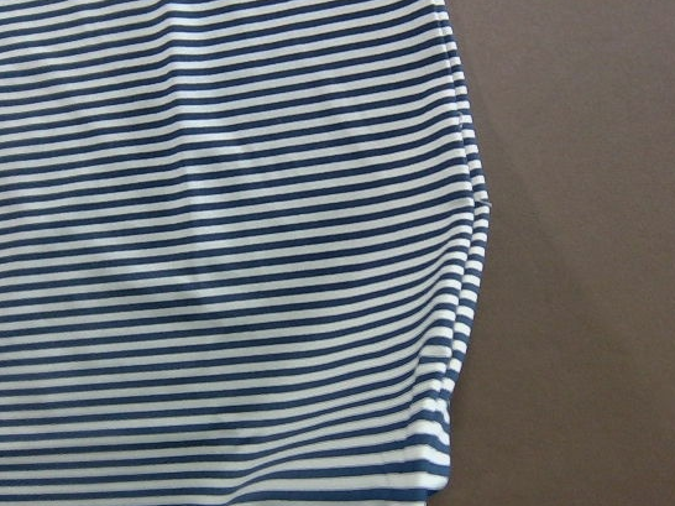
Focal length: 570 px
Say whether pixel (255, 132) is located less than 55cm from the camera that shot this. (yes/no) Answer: Yes.
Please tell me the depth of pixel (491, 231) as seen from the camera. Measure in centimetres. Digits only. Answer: 21.7
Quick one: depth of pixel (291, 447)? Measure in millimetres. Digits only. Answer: 206
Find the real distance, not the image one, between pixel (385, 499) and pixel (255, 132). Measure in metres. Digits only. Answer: 0.150
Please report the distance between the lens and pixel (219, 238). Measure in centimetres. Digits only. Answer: 23.4
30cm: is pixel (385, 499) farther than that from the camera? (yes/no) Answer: No.
